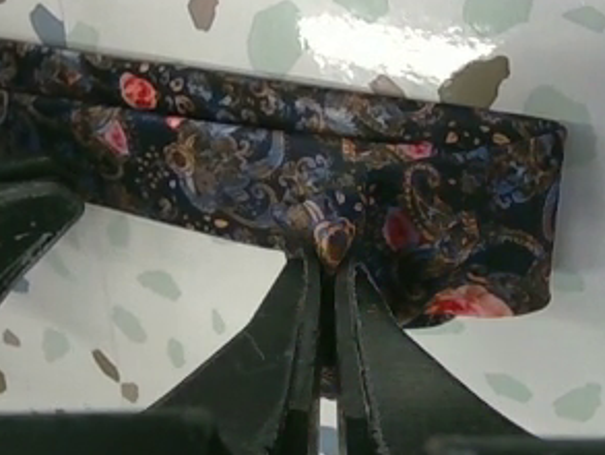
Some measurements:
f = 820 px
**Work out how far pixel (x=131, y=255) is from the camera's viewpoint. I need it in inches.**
About 10.2 in

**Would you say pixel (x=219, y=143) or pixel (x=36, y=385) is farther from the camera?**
Pixel (x=36, y=385)

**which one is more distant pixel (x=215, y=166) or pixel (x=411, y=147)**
Pixel (x=215, y=166)

